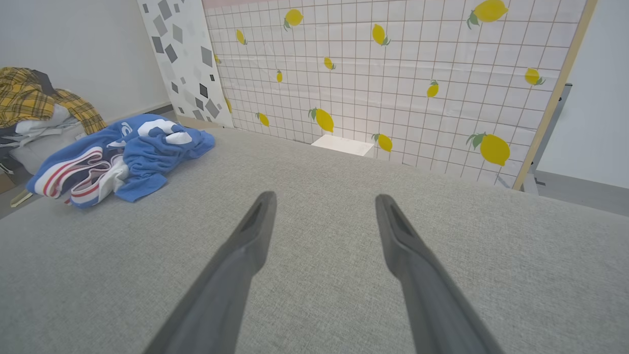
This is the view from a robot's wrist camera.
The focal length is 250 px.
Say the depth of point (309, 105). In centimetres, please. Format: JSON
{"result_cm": 100.9}
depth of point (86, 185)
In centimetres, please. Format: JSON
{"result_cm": 33.1}
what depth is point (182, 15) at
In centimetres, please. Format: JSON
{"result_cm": 113.4}
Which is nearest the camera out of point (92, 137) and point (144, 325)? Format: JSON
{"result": "point (144, 325)"}
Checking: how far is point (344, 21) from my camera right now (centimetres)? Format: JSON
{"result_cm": 78.0}
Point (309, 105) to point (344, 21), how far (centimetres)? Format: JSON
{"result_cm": 32.4}
